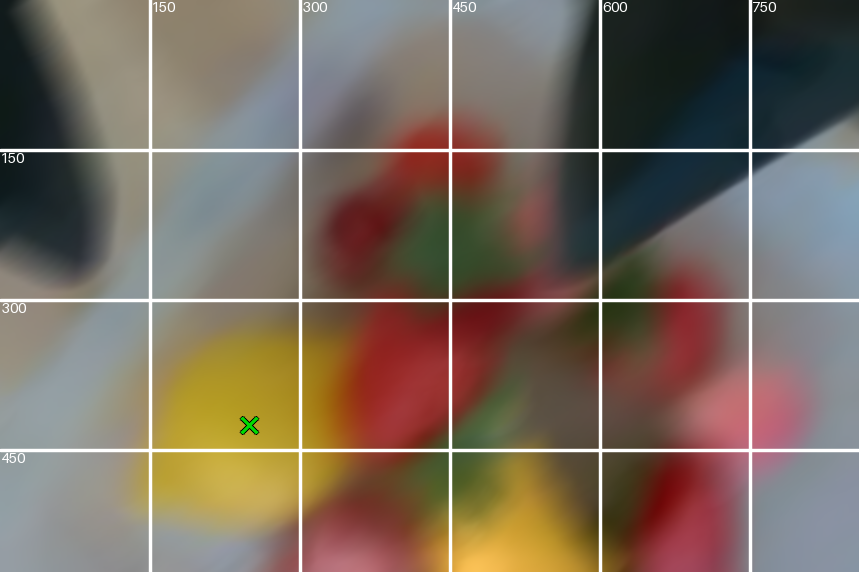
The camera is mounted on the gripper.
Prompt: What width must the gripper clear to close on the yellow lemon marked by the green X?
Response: 43 mm.

